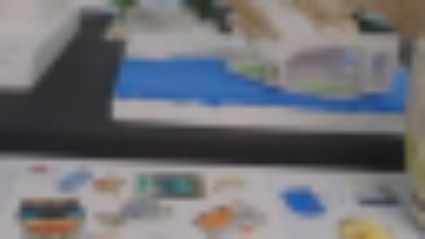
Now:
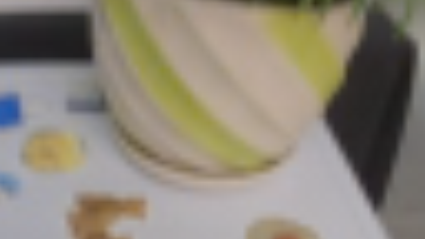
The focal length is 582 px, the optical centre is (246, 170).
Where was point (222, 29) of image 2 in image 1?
out of view
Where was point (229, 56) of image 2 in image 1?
out of view
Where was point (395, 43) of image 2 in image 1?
out of view
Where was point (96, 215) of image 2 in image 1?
out of view
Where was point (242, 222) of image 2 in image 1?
out of view
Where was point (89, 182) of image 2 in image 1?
out of view
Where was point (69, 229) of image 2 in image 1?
out of view
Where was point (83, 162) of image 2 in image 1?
out of view
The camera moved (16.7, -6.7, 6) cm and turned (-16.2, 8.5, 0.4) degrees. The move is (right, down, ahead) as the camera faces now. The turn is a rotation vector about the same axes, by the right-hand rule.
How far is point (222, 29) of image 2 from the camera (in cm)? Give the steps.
Match in image 1: out of view, so can't triangulate
Estimated depth ~ 29.7 cm
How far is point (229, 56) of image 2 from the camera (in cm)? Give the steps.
Match in image 1: out of view, so can't triangulate
Estimated depth ~ 30.7 cm
